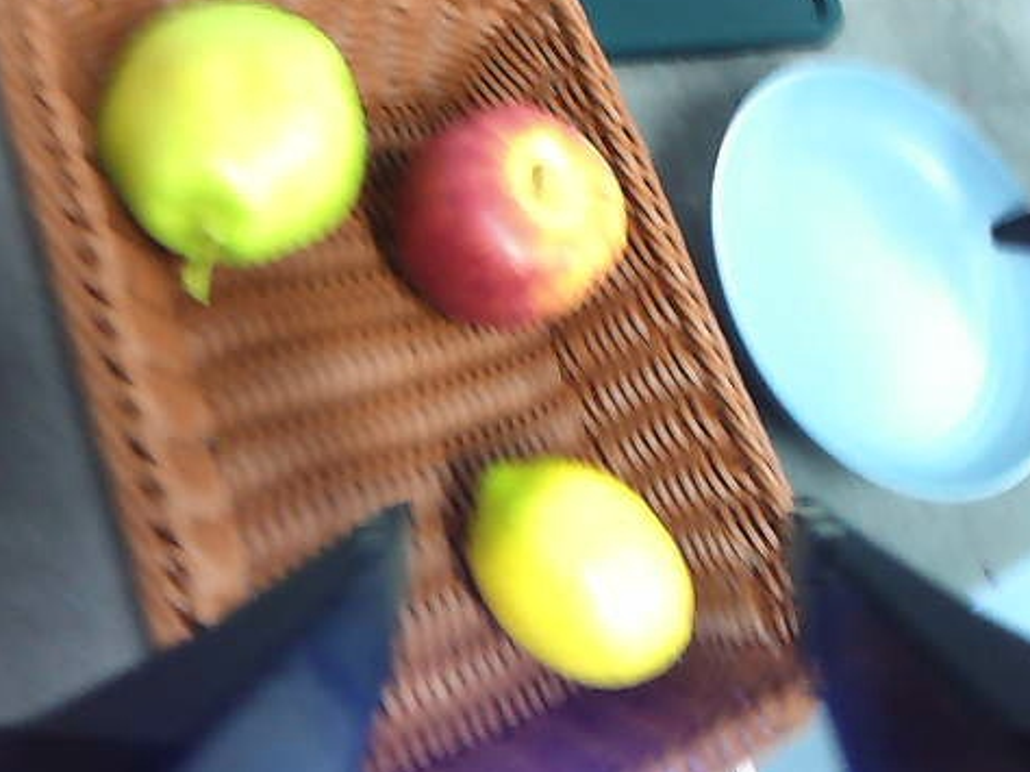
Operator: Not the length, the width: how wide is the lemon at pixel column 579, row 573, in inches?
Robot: 3.2 inches.
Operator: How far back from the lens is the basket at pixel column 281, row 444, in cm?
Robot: 31.2 centimeters.
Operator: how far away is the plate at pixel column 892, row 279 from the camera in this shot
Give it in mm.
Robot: 503 millimeters.
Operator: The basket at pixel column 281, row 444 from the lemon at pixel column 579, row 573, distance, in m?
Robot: 0.104 meters.
